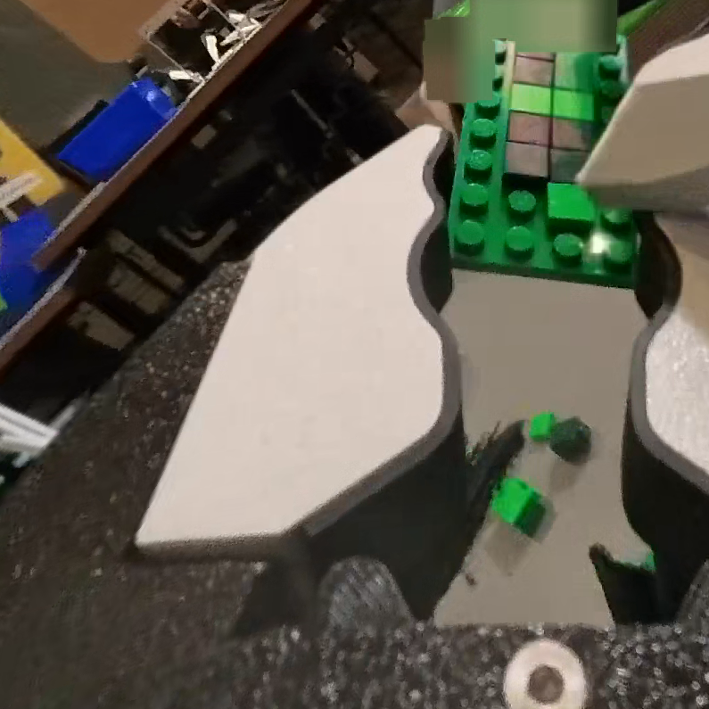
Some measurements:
The camera is separated from pixel (114, 341) by 254.5 centimeters.
Measured from the camera, pixel (292, 517) is 7.2 centimeters away.
For pixel (483, 343) versus pixel (292, 682), closer to the camera is pixel (292, 682).
The depth gap between pixel (264, 454) and the farther pixel (158, 56) is 158.9 centimeters.
From the viewpoint of this photo, pixel (373, 635) is 6.0 centimeters away.
